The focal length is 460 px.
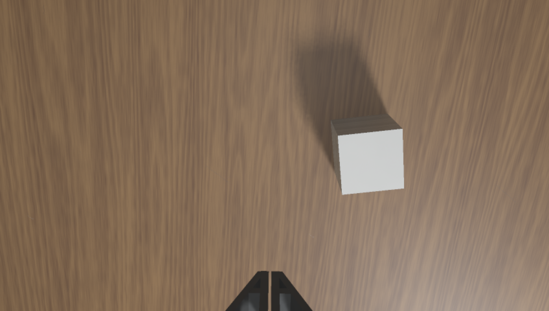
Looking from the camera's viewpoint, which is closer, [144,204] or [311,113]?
[311,113]

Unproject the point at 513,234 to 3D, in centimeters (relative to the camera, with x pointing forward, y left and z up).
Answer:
(37.1, -19.3, -6.4)

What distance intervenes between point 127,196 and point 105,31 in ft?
0.413

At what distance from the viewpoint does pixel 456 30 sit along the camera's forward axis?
12.60 inches

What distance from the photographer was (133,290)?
38.9cm

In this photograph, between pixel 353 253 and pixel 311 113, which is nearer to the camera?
pixel 311 113

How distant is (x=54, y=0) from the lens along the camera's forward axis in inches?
12.40

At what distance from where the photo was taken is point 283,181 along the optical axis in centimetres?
35.7

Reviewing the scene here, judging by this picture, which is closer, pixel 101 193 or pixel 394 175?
pixel 394 175

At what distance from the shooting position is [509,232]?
0.370m

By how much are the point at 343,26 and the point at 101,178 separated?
21.5 cm

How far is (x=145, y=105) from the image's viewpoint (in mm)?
338

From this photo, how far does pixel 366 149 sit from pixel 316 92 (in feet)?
0.198

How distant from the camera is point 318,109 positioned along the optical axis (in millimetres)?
338

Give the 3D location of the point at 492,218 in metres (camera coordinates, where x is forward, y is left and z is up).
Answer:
(0.366, -0.174, -0.050)

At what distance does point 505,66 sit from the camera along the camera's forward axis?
0.328 metres

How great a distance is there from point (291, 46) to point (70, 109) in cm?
16.9
